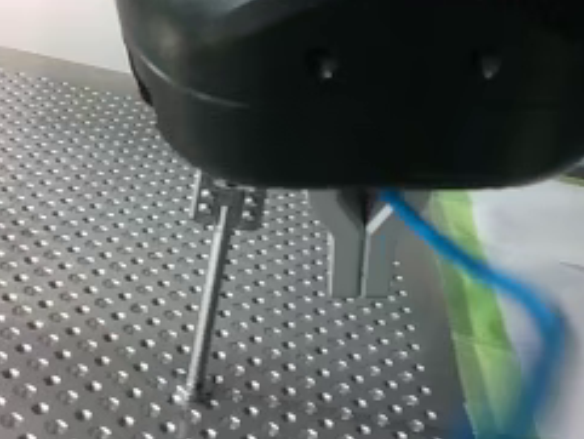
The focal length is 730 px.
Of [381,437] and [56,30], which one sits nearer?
[381,437]

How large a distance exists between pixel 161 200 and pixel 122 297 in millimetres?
127

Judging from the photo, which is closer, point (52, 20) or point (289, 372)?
point (289, 372)

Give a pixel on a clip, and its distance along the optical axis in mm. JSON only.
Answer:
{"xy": [209, 287], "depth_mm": 350}

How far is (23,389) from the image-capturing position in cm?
36.1

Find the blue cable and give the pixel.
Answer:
(505, 287)

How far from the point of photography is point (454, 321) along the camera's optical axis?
0.49m

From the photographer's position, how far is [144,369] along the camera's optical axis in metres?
0.39

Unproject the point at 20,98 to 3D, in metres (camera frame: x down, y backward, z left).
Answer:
(-0.107, -0.660, 0.239)

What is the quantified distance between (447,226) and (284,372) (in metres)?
0.27

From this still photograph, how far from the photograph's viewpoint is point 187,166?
2.019 ft

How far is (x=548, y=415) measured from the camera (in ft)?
1.41

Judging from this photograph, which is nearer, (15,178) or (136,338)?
(136,338)

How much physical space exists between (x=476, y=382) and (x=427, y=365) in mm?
30

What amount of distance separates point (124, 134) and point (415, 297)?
11.61 inches

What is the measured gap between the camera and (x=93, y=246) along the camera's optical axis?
484mm

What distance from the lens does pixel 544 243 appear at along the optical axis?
25.26 inches

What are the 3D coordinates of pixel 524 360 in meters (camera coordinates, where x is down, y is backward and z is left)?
(0.091, -0.473, -0.151)

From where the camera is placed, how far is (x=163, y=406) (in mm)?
368
